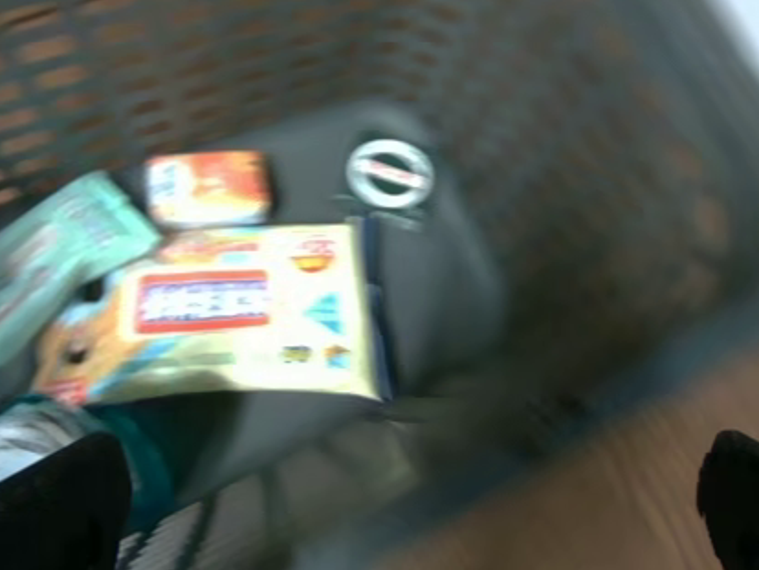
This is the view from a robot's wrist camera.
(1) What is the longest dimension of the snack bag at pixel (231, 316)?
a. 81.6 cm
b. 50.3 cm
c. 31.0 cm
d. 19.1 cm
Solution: d. 19.1 cm
